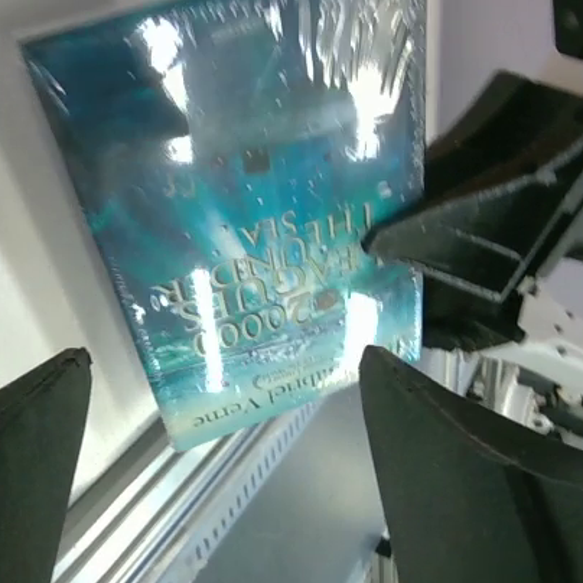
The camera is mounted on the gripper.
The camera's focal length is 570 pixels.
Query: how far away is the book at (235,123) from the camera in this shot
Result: 21.6 centimeters.
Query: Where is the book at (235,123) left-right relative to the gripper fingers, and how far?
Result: Right by 0.4 centimeters.
